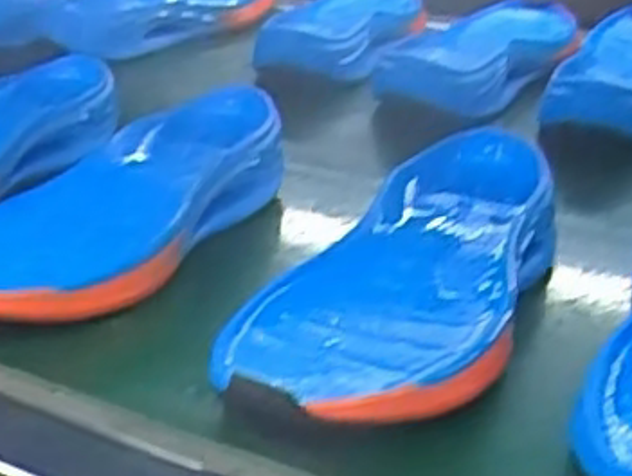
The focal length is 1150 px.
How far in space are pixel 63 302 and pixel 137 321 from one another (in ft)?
0.125

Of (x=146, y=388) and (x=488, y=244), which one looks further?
(x=488, y=244)

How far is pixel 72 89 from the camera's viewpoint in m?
0.697

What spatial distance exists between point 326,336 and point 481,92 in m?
0.353

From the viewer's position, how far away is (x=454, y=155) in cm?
56.9

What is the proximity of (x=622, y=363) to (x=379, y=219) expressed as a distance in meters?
0.138

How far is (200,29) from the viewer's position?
924 mm

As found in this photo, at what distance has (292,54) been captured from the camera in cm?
80.4

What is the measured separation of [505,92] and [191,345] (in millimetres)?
372

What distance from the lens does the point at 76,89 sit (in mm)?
697

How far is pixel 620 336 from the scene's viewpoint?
0.441 m

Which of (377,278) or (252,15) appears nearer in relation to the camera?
(377,278)

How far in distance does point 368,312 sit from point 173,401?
8.7 cm

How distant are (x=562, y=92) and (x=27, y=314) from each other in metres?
0.359

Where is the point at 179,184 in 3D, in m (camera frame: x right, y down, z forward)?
(-0.067, -0.026, 0.564)

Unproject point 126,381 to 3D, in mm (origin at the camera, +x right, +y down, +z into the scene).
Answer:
(-75, 57, 454)

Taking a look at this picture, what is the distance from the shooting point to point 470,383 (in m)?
0.425

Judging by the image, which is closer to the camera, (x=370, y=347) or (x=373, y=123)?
(x=370, y=347)

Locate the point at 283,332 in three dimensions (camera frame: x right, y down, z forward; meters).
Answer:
(-0.013, 0.037, 0.454)

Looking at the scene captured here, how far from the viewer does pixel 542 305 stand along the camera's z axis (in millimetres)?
540

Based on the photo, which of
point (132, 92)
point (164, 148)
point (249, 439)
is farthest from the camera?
point (132, 92)

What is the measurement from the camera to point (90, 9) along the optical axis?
3.041 feet

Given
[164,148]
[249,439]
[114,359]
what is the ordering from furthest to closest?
1. [164,148]
2. [114,359]
3. [249,439]
